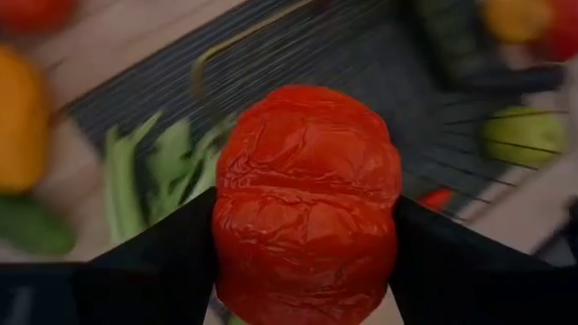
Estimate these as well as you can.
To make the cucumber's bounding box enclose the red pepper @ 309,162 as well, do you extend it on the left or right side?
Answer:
right
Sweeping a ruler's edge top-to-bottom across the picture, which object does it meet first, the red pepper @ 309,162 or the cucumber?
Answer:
the red pepper
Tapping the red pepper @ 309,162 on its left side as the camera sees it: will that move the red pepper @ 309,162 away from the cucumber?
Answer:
yes
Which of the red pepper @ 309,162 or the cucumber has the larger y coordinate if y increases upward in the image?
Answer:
the red pepper
